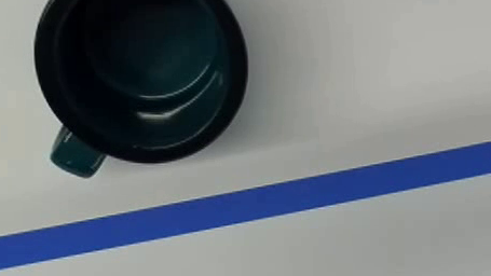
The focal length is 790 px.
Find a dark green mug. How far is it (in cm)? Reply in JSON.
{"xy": [140, 55], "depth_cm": 46.7}
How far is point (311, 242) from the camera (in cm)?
55.2
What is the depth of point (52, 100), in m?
0.39
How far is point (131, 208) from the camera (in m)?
0.52
